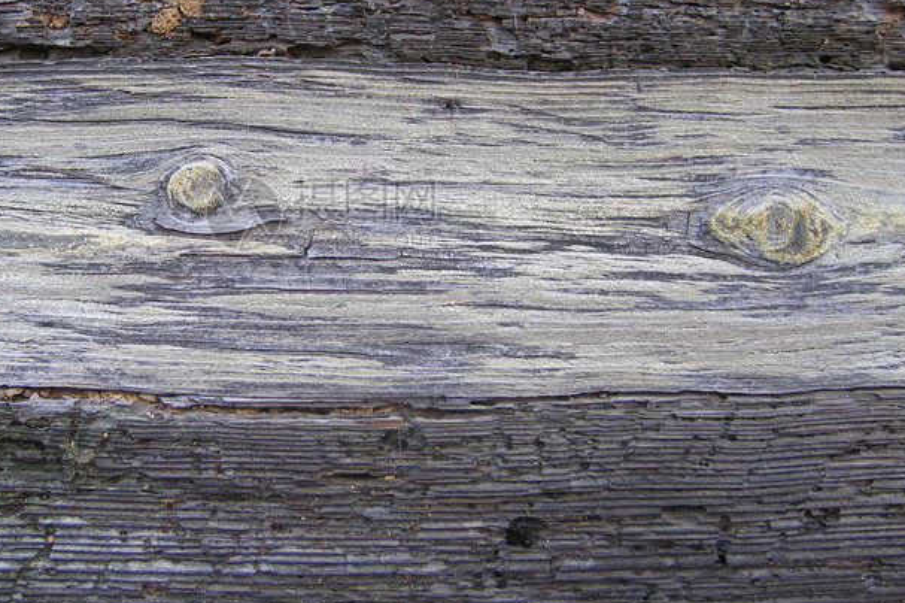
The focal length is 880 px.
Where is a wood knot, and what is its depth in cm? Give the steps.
Position in the image: (773, 227)
Edges: (704, 223), (838, 229)
Apparent size = sqrt((838 - 704)^2 + (229 - 223)^2) = 134 px
True size ≈ 6.3 cm
Distance from the camera = focal length * true size / apparent size = 880 * 6.3 / 134 = 41.4 cm
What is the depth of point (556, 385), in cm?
42.3
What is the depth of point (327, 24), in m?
0.42
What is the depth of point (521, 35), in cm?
41.7
